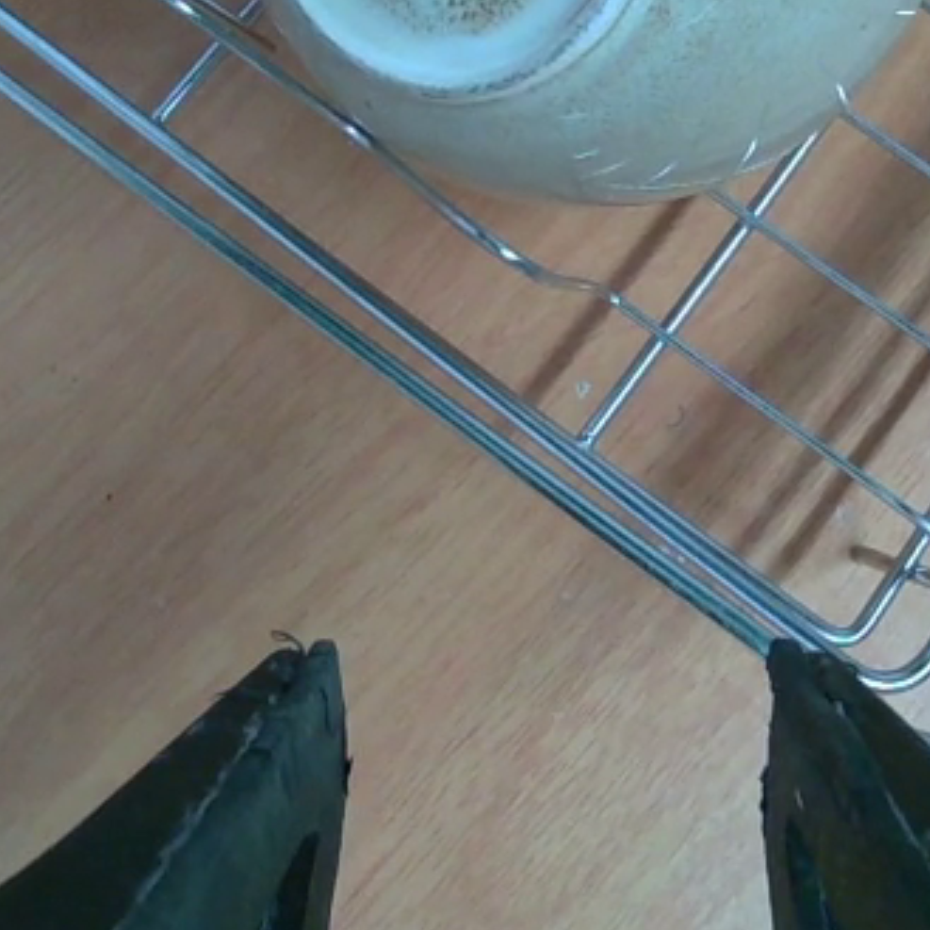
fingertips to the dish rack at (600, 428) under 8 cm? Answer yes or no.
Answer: No
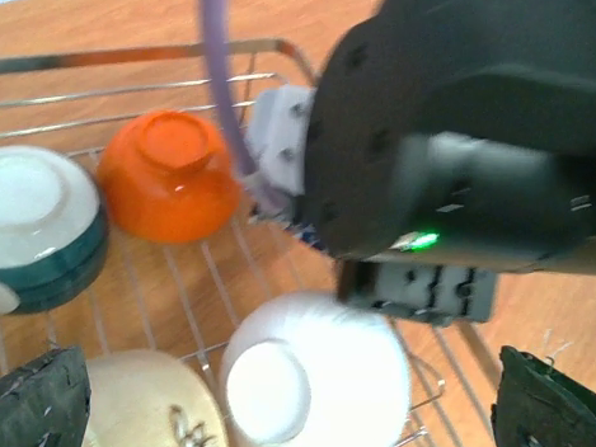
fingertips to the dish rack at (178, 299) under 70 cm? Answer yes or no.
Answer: Yes
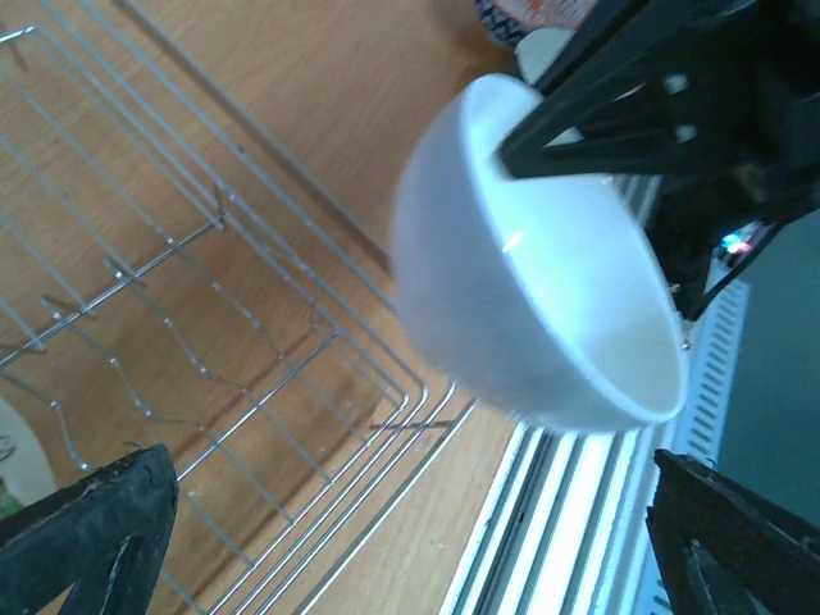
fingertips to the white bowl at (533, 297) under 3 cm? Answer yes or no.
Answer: No
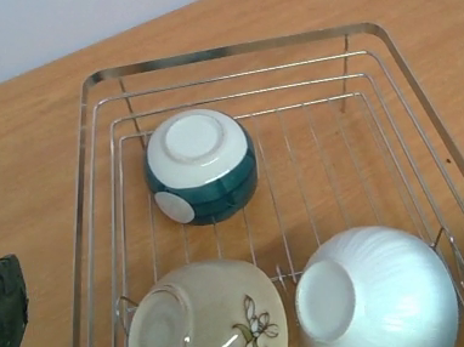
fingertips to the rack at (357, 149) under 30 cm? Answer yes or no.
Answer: No
